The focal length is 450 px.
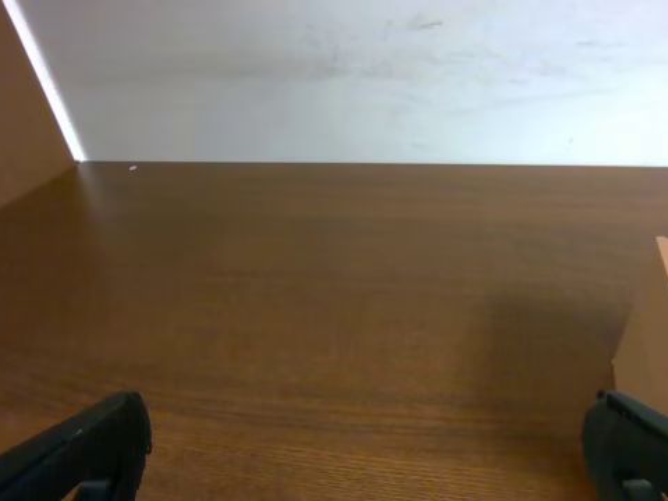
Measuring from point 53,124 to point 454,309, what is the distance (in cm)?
63.7

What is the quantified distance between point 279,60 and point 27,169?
1.225ft

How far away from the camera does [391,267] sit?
41.0cm

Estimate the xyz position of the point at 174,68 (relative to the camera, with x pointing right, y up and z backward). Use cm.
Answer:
(-20.8, 23.9, -61.3)

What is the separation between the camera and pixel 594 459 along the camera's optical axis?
87mm

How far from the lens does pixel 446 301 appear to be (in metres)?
0.362

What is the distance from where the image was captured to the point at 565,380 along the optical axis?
28.0cm

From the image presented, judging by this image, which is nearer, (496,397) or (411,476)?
(411,476)

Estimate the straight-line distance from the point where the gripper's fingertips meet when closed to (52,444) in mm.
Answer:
56

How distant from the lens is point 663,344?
0.646 feet

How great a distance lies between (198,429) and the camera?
28.5 centimetres

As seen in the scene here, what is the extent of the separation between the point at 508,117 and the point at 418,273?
276 millimetres

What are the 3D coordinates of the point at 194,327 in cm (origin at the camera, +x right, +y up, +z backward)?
(-11.0, -6.1, -36.8)

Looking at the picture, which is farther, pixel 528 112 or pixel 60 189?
pixel 60 189

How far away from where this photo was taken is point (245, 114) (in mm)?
626

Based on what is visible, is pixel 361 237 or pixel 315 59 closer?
pixel 361 237

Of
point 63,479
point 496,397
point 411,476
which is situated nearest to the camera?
point 63,479

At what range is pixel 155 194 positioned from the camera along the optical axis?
23.55 inches

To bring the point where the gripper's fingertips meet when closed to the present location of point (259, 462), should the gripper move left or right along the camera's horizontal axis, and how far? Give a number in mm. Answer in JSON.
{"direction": "left", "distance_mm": 50}

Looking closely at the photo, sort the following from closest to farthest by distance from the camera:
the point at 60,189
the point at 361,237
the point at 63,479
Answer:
the point at 63,479 → the point at 361,237 → the point at 60,189

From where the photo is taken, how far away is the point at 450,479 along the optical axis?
0.238m

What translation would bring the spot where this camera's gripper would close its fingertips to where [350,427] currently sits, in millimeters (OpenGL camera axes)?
(2, -73, -178)

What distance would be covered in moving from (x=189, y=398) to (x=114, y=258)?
0.228m

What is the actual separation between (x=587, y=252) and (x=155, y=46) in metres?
0.572

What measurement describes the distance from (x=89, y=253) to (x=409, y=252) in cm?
32.7

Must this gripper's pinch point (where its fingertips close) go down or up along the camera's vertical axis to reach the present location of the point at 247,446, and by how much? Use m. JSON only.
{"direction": "down", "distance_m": 0.082}

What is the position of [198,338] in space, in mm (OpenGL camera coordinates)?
(-103, -68, -356)
